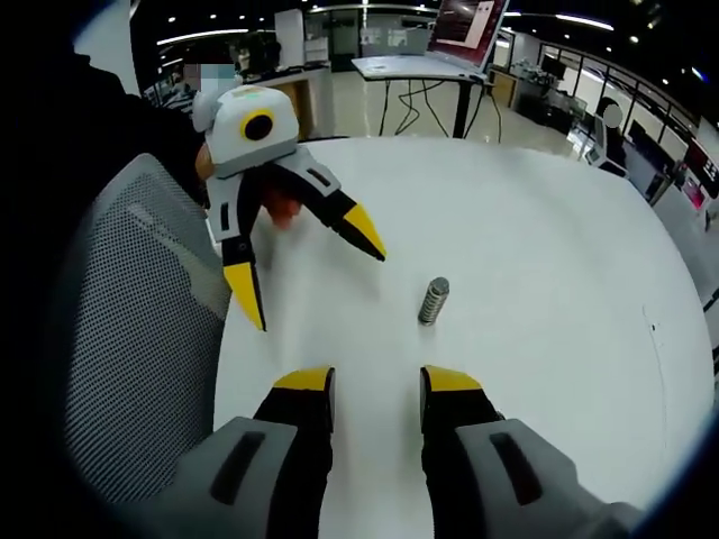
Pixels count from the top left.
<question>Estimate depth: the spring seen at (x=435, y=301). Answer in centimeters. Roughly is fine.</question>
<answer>approx. 17 cm</answer>
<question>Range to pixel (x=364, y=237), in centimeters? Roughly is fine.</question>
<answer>approx. 19 cm</answer>
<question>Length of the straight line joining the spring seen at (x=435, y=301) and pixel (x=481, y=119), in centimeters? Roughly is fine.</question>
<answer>approx. 360 cm</answer>
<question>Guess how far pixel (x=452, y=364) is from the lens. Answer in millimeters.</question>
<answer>approx. 178 mm</answer>
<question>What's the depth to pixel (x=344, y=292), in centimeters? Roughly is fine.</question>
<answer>approx. 22 cm</answer>
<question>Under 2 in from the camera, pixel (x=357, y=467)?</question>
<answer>no</answer>
